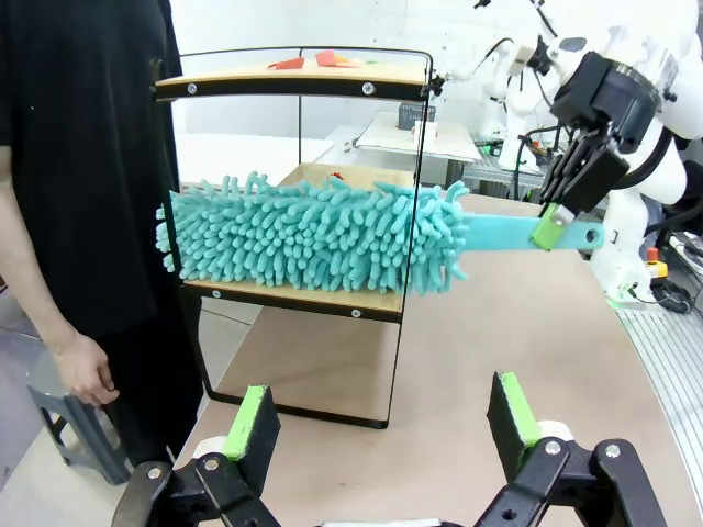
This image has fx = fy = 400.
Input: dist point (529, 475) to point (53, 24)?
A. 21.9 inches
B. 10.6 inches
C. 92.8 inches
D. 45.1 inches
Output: A. 21.9 inches
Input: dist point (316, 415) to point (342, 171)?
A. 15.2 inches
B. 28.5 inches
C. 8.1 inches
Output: A. 15.2 inches
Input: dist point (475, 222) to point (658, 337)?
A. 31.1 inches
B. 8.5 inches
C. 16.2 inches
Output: A. 31.1 inches
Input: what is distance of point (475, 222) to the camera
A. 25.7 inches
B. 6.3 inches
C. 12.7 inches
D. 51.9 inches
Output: C. 12.7 inches
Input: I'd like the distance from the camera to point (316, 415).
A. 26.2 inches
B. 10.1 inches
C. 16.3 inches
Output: C. 16.3 inches
